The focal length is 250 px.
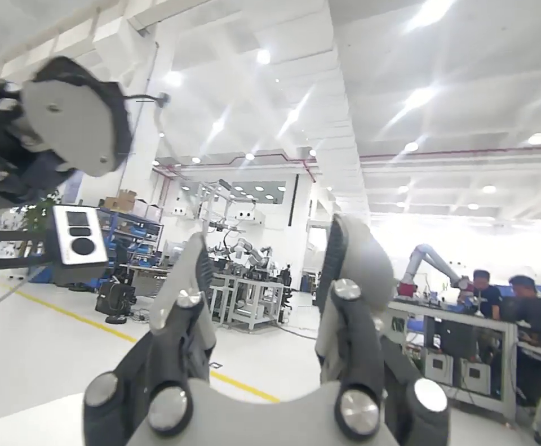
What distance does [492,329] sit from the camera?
266.0cm

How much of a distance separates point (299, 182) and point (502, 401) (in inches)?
228.02

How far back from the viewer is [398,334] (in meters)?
2.841

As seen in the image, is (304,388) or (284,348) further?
(284,348)

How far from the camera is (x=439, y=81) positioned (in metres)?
4.454

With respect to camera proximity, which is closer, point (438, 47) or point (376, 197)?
point (438, 47)

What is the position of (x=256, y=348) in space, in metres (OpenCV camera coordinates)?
(-0.182, 1.616, 3.151)

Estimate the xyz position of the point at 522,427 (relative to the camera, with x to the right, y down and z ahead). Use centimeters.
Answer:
(230.0, 187.9, 226.4)

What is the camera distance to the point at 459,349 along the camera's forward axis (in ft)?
8.965

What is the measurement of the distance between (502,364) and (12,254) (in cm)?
353.6

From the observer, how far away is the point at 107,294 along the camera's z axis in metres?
3.472

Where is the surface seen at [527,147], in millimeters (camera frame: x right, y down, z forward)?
(5117, -1486, 5173)

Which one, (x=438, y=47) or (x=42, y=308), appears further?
(x=438, y=47)

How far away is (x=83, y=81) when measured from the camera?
13.8 centimetres

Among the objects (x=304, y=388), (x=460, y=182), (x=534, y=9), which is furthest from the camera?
(x=460, y=182)

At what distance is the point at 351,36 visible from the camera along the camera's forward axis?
4.128 m

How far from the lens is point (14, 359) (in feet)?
6.203

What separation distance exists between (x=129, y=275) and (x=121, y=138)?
13.985 feet

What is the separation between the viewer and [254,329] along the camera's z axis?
403.2cm

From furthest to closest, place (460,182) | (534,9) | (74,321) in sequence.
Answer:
(460,182) > (534,9) > (74,321)

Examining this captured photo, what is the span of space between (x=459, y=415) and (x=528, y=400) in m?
0.660

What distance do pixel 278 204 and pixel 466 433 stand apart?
5.639 metres

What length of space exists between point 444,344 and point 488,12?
14.455 feet
